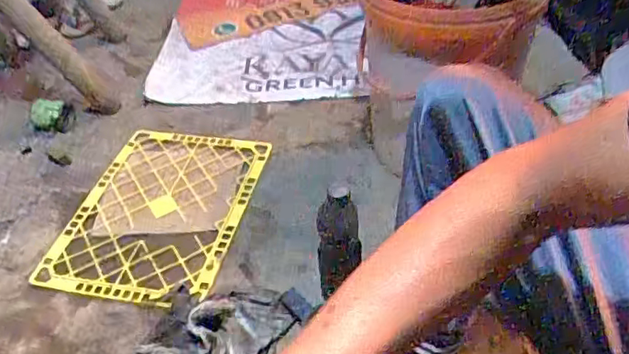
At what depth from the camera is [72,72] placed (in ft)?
4.023

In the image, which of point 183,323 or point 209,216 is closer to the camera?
point 183,323

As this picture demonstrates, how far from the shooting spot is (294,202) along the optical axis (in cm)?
109.6

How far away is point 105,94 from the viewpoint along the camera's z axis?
128.9 cm

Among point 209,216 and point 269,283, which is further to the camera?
point 209,216

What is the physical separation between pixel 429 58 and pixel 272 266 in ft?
1.506

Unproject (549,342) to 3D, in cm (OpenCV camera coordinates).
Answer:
(19.9, 13.9, 47.2)

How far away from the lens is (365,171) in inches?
44.32

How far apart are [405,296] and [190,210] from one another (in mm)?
818

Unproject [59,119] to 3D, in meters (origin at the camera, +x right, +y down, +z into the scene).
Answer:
(-0.563, -0.128, 1.233)

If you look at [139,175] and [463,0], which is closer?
[463,0]

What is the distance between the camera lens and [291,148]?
1247mm

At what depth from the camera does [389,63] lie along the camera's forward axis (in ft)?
3.770

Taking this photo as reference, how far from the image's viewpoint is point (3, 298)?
0.968m

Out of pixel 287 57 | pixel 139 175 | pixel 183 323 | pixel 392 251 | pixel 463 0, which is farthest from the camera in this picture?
pixel 287 57

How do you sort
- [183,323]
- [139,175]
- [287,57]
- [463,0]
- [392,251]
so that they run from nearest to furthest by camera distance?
1. [392,251]
2. [183,323]
3. [463,0]
4. [139,175]
5. [287,57]

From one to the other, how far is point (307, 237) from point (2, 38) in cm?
80.0

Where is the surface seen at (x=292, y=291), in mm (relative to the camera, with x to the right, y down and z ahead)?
(-37, 188, 919)

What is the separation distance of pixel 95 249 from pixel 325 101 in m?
0.622

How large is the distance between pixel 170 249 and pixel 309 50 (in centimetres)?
74.1

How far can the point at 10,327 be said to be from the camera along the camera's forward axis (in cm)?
94.6

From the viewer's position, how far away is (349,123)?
4.198 feet

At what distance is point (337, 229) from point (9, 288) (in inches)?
23.62
